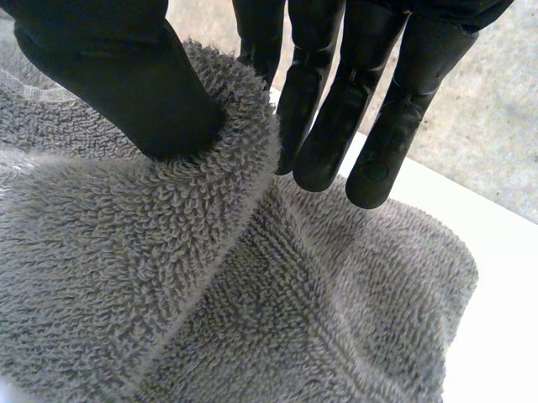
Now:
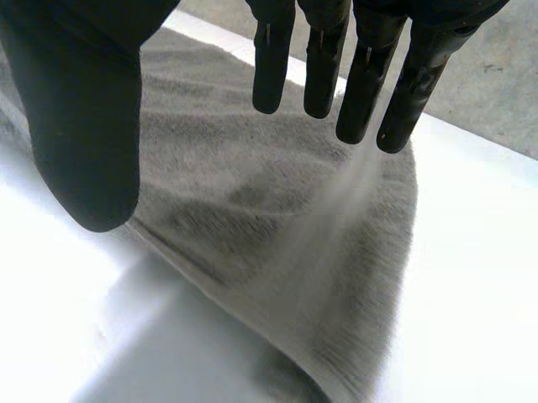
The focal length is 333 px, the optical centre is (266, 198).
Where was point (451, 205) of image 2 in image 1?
[530, 302]
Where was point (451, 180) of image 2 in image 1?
[520, 272]
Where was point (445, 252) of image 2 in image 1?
out of view
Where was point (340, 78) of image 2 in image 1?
hidden
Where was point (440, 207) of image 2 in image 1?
[521, 305]
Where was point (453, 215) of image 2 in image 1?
[536, 315]
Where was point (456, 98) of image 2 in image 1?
[505, 182]
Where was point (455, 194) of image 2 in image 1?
[528, 289]
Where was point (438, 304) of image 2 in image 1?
out of view
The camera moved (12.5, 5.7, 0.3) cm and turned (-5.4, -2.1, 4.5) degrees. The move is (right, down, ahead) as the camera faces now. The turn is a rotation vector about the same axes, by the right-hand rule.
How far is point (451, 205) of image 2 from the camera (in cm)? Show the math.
In image 1: (530, 302)
Lens distortion: small
Without the rotation = (530, 302) rotated by (5.4, 2.1, -4.5) degrees = (551, 250)
Parallax in x = 551 - 451 = 100 px
Pixels from centre = 551 - 266 = 285 px
Depth = (focal length × move right - pixels from centre × move ahead) / parallax = (333 × 12.5 - 285 × 0.3) / 100 = (4162.5 - 85.5) / 100 = 4077 / 100 = 40.8 cm
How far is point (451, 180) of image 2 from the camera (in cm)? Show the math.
In image 1: (520, 272)
Lens distortion: small
Without the rotation = (520, 272) rotated by (5.4, 2.1, -4.5) degrees = (540, 221)
Parallax in x = 540 - 451 = 89 px
Pixels from centre = 540 - 266 = 274 px
Depth = (focal length × move right - pixels from centre × move ahead) / parallax = (333 × 12.5 - 274 × 0.3) / 89 = (4162.5 - 82.2) / 89 = 4080.3 / 89 = 45.8 cm
